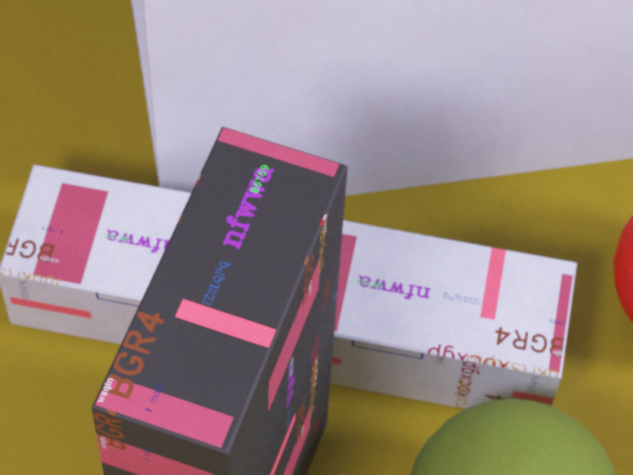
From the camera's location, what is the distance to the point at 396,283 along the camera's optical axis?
624 millimetres

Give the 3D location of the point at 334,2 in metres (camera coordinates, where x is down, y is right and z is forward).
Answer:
(-0.076, 0.006, 0.583)

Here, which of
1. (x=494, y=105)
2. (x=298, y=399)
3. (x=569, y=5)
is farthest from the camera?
(x=494, y=105)

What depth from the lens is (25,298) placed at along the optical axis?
0.635 metres

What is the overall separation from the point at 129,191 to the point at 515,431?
0.169m

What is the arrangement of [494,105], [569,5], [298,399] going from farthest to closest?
[494,105] > [569,5] > [298,399]

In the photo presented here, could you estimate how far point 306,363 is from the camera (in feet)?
1.757

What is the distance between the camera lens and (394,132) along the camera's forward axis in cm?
65.5

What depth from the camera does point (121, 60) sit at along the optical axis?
71.6 centimetres

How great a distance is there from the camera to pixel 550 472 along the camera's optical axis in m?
0.557

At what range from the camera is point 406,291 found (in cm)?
62.3

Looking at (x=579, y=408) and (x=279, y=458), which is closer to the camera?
(x=279, y=458)

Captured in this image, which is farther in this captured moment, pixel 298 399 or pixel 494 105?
pixel 494 105

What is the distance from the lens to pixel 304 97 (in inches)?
24.64

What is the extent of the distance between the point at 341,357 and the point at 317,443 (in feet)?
0.104

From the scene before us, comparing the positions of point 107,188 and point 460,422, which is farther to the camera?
point 107,188

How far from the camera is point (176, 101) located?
24.21 inches

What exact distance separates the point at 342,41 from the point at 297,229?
13.7 cm

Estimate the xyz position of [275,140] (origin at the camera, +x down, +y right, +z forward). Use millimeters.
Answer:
(-35, -15, 646)

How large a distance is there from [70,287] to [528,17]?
182mm

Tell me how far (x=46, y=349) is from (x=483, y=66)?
0.187 meters

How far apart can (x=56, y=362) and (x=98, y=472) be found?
46 millimetres

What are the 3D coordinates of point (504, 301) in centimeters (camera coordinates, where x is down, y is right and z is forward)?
(2.2, 6.5, 62.2)
